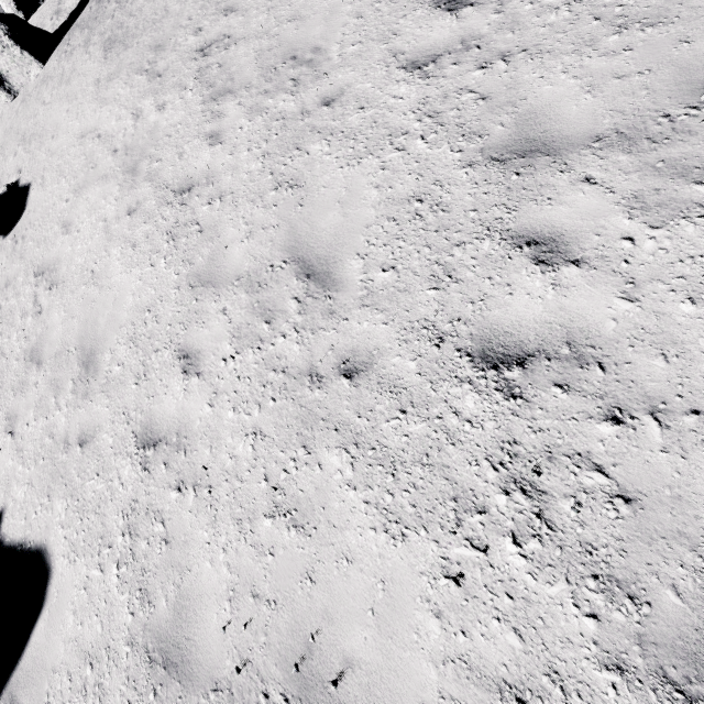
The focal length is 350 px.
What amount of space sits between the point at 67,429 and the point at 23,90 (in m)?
17.0

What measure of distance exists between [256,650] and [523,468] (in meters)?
2.68

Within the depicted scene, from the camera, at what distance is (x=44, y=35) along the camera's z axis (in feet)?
45.1

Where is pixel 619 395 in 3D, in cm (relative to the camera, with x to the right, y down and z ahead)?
(192, 31, 252)

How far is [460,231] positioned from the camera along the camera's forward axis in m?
3.50

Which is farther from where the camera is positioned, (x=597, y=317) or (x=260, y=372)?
(x=260, y=372)

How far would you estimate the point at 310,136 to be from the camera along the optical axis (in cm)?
502

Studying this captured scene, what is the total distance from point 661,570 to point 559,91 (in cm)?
428

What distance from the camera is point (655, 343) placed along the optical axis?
2.55m

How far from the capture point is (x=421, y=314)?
337 centimetres

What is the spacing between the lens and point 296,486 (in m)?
3.30

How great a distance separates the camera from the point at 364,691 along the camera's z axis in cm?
255

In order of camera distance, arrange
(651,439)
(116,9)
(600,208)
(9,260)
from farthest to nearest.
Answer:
(116,9) → (9,260) → (600,208) → (651,439)

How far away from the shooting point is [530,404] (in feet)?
8.93

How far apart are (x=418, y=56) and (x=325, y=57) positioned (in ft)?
5.78

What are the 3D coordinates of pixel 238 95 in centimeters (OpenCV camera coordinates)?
(-204, -461, 632)

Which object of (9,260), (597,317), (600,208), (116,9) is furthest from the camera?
(116,9)

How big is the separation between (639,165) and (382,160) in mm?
2558

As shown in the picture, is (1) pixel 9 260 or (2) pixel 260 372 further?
(1) pixel 9 260

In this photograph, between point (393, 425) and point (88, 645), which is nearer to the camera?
point (393, 425)

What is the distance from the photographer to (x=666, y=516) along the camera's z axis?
7.24 feet

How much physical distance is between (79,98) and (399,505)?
46.0 ft

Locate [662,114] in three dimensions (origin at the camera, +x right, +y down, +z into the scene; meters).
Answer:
(2.76, -2.11, 3.13)
